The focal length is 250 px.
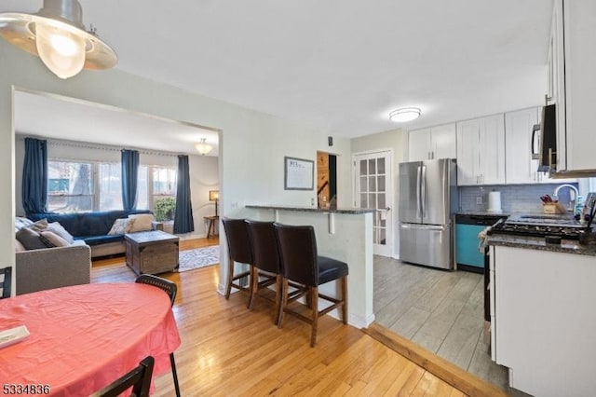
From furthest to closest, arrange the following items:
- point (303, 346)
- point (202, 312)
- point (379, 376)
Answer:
1. point (202, 312)
2. point (303, 346)
3. point (379, 376)

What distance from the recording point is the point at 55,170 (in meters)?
5.18

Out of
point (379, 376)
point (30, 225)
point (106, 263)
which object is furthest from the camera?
point (106, 263)

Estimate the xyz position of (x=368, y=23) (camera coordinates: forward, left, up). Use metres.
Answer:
(1.69, -0.48, 1.19)

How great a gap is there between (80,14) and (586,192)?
4.71 m

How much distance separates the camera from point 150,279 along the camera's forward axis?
148 centimetres

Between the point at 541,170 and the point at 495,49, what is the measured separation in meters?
1.02

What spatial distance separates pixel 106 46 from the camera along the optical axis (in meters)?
1.13

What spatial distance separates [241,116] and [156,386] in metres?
2.78

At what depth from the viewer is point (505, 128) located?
353 centimetres

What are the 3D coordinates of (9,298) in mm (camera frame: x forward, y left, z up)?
(1253, 1455, -505)

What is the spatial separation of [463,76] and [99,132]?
5.76m

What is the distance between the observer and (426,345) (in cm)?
191

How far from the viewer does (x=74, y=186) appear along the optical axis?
5.38 meters

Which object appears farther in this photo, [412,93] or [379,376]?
[412,93]

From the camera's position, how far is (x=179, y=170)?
6.61 meters

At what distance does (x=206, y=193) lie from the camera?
7266 millimetres

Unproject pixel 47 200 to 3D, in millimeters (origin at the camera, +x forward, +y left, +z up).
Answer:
(5027, 5064, -47)

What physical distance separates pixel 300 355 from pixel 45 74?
292cm

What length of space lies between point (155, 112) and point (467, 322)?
3556mm

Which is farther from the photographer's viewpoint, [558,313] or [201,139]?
[201,139]

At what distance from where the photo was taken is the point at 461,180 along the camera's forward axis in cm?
390
